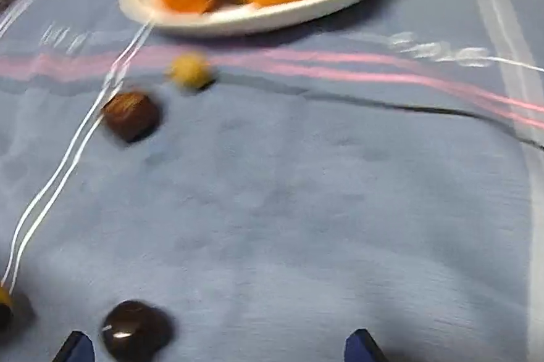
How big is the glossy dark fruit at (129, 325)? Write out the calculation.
True size ~ 2.9 cm
Edge pixels: (112, 309), (157, 353)
Size in pixels = sqrt((157 - 112)**2 + (353 - 309)**2) = 63 px
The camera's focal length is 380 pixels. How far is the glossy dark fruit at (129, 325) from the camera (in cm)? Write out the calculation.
Distance from the camera = focal length * true size / size in pixels = 380 * 2.9 / 63 = 17.5 cm
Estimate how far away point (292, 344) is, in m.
0.16
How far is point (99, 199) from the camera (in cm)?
23.3
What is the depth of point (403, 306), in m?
0.15
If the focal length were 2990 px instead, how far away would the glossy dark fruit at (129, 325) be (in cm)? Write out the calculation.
Distance from the camera = focal length * true size / size in pixels = 2990 * 2.9 / 63 = 137.6 cm
